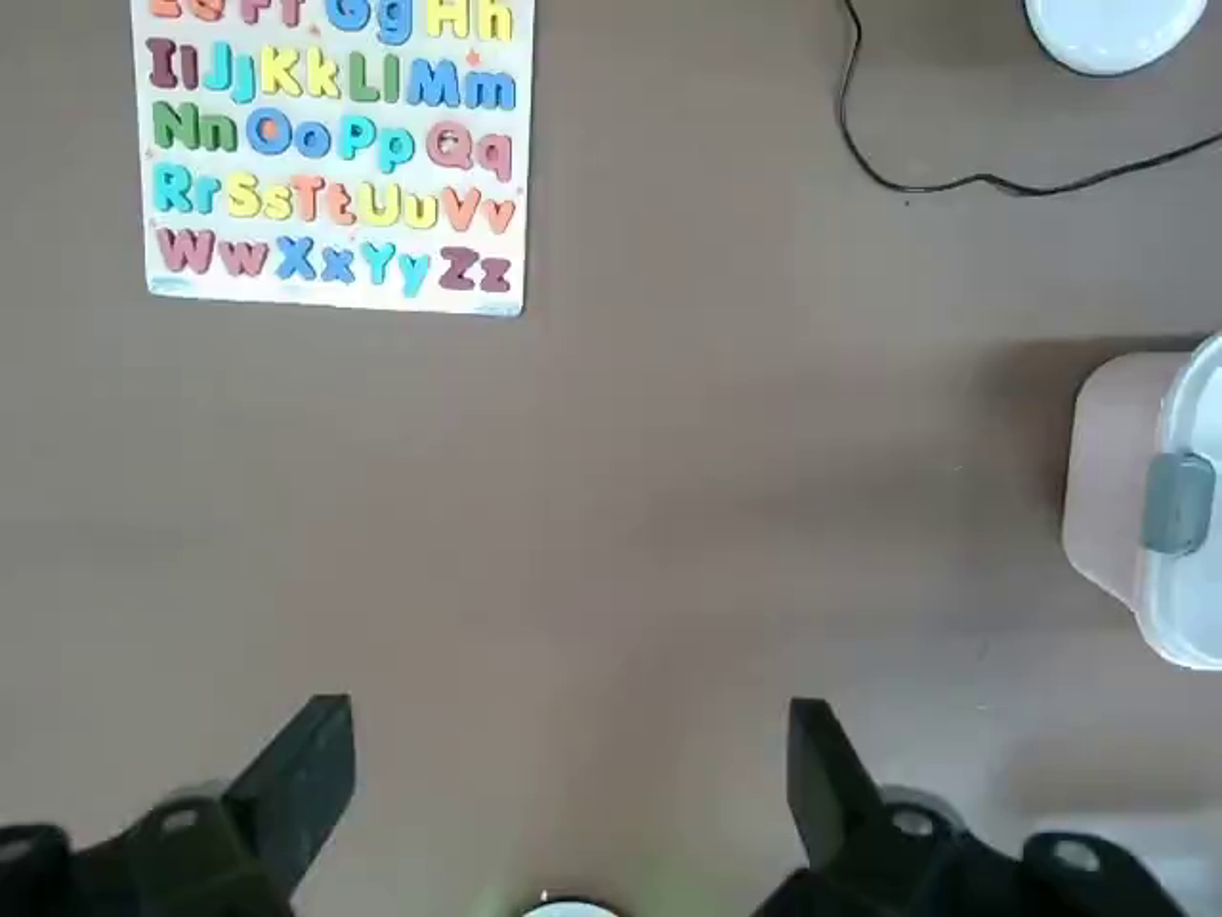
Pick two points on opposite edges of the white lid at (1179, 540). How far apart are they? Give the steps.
Physical span ≈ 20.4 cm
Opposite edges: (1179, 373), (1179, 663)
Apparent span = 663 − 373 = 290 px
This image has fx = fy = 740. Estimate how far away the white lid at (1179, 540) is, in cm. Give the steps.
Depth = focal length × physical span ÷ apparent span = 740 × 20.4 ÷ 290 = 52.1 cm
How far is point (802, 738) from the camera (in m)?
0.13
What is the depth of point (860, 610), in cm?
65.8
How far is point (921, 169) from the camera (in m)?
0.58
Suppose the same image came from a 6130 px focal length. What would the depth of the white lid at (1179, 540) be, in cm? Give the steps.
Depth = focal length × physical span ÷ apparent span = 6130 × 20.4 ÷ 290 = 431.2 cm
